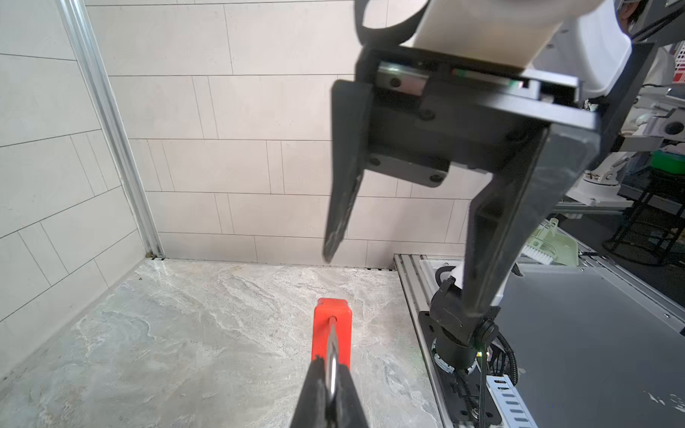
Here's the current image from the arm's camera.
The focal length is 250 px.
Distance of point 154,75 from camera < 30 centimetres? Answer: No.
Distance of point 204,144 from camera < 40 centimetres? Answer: No.
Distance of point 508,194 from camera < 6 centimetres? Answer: No.
